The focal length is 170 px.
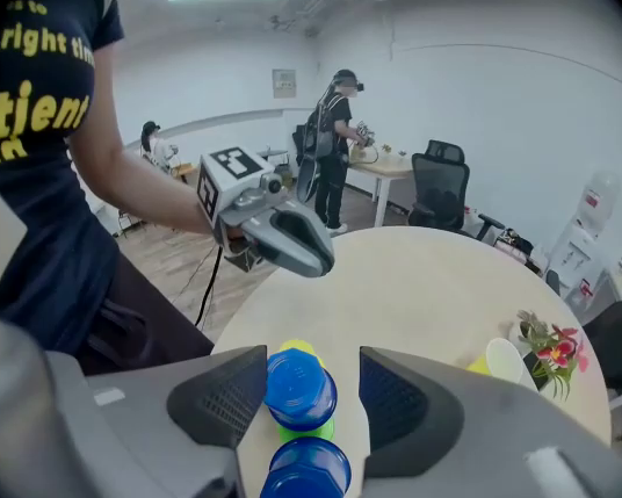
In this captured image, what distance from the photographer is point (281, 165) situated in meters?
3.299

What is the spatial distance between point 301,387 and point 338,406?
5.34 inches

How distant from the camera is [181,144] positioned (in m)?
2.265

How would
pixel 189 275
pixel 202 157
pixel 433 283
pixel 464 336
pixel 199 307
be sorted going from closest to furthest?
pixel 202 157 → pixel 464 336 → pixel 433 283 → pixel 199 307 → pixel 189 275

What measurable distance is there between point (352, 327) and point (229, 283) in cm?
138.2

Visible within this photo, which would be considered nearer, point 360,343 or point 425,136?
point 360,343

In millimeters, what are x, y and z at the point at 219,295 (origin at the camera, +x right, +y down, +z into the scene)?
(-754, 374, 1319)

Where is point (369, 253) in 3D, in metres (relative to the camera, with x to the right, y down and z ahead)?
(0.158, 0.011, 0.455)

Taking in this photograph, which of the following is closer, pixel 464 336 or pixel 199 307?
pixel 464 336

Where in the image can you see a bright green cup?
[308, 432]

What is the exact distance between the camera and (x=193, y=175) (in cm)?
241.5

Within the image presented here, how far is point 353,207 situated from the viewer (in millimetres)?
2529

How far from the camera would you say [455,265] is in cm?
39.6

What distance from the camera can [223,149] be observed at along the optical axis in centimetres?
18.9

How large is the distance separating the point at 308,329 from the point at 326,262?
0.170 m

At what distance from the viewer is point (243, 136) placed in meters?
2.754

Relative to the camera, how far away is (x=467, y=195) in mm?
1411

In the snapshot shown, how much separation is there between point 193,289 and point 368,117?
10.040 feet
